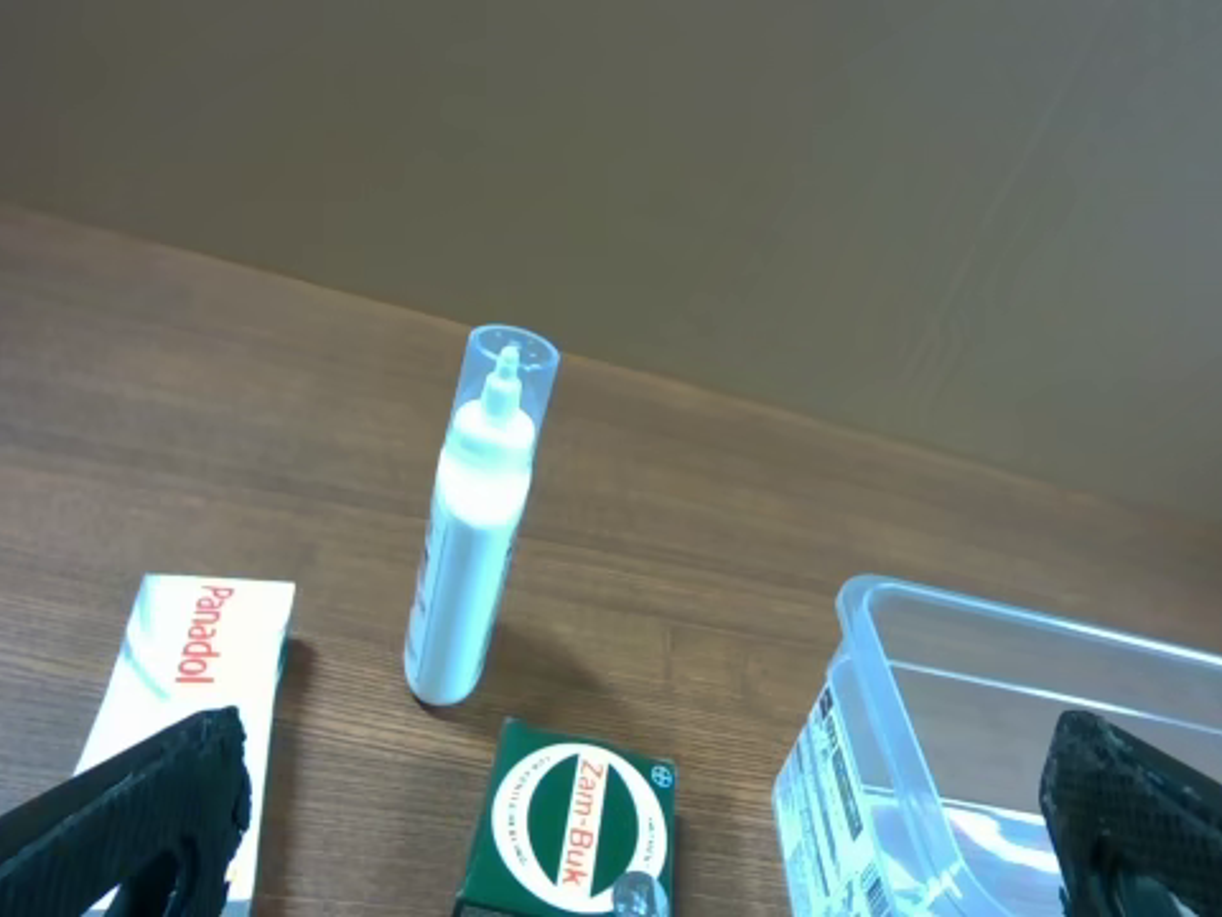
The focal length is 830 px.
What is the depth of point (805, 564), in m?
0.469
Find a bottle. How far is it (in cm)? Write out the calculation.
Location: (510, 360)
Edges: (433, 506), (517, 526)
Apparent size = √((517 − 433)² + (526 − 506)²) = 86 px
True size ≈ 2.8 cm
Depth = focal length × true size ÷ apparent size = 830 × 2.8 ÷ 86 = 27.0 cm
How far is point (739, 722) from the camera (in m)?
0.349
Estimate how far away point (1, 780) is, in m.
0.236
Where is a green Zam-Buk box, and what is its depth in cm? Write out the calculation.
Location: (574, 829)
Edges: (479, 816), (671, 865)
Apparent size = √((671 − 479)² + (865 − 816)²) = 198 px
True size ≈ 6.0 cm
Depth = focal length × true size ÷ apparent size = 830 × 6.0 ÷ 198 = 25.2 cm
